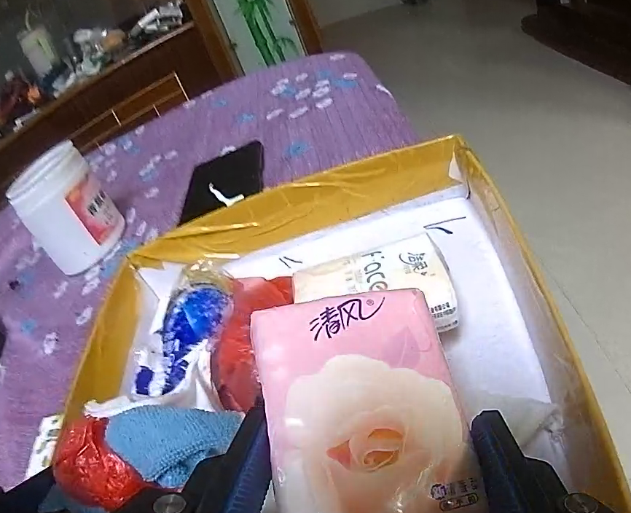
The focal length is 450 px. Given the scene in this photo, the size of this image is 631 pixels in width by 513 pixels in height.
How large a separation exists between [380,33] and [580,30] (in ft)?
5.424

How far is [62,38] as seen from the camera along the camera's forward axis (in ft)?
3.679

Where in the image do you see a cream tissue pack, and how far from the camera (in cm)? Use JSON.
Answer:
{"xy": [396, 275], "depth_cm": 17.6}

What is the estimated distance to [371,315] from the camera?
0.423 feet

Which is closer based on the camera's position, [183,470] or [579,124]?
[183,470]

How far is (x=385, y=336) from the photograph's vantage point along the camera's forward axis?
0.408 ft

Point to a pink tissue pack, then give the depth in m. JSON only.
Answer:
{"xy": [366, 420], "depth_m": 0.108}

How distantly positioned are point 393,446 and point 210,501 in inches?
1.87

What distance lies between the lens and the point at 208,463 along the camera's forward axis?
0.306 feet

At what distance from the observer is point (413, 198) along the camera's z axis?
0.258 metres

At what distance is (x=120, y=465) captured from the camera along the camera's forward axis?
126 mm

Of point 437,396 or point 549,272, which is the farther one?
point 549,272

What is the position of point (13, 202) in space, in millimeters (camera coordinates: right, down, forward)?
(-285, -57, 350)

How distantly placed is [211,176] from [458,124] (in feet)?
5.571

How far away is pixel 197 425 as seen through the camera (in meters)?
0.138

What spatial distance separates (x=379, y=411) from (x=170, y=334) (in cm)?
14.9

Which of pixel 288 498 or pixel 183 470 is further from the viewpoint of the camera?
pixel 183 470

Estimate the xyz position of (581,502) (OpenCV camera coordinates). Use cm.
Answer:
(5.1, 4.7, 6.6)

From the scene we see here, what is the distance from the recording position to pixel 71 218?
367mm
